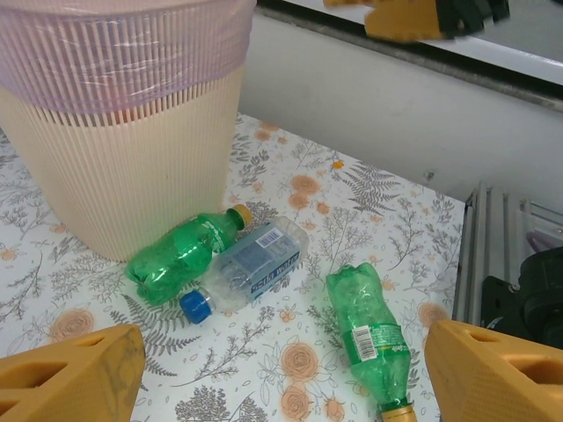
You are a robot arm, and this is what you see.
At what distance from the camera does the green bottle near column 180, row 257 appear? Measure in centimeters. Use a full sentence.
The green bottle near column 180, row 257 sits 37.0 centimeters from the camera.

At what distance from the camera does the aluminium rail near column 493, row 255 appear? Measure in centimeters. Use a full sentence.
The aluminium rail near column 493, row 255 sits 51.5 centimeters from the camera.

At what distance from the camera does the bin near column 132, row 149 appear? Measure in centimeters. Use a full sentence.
The bin near column 132, row 149 sits 29.8 centimeters from the camera.

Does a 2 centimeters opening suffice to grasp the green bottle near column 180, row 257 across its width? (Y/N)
N.

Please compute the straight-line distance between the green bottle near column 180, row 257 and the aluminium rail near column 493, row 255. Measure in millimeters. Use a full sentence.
In the real scene, the green bottle near column 180, row 257 and the aluminium rail near column 493, row 255 are separated by 451 millimeters, point to point.

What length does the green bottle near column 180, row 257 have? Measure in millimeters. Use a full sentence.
The actual length of the green bottle near column 180, row 257 is close to 160 millimeters.

